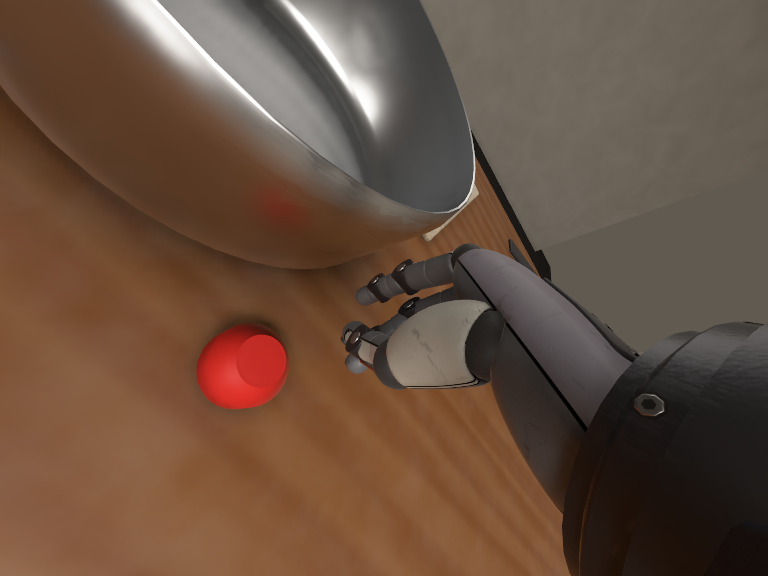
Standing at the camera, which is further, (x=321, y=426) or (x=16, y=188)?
(x=321, y=426)

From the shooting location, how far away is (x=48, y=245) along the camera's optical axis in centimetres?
16.5

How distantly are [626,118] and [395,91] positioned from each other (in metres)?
4.728

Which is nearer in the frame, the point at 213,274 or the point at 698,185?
the point at 213,274

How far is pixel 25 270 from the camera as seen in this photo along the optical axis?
156mm

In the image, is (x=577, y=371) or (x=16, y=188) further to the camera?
(x=16, y=188)

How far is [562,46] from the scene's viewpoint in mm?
3497

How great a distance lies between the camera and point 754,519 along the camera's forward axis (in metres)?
0.029

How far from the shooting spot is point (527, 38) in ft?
11.674

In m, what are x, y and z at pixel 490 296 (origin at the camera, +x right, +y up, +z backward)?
(0.030, -0.002, -0.086)

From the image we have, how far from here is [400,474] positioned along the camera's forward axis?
0.994 feet

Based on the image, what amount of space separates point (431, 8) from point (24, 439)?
4998 mm

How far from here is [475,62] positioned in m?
3.859

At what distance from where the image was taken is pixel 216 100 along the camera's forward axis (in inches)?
4.57

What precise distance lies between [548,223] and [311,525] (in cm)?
535.8

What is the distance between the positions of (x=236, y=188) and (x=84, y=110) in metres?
0.069

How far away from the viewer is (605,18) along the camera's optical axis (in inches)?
128.09

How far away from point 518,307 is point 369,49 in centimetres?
45.1

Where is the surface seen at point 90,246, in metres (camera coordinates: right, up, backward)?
(-0.170, 0.024, -0.178)

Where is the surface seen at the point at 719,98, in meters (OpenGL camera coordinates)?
(3.639, 2.055, -3.320)

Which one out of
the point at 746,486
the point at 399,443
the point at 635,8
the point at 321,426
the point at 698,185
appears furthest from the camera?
the point at 698,185

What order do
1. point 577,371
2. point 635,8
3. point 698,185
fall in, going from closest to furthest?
1. point 577,371
2. point 635,8
3. point 698,185

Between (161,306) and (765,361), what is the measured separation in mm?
245
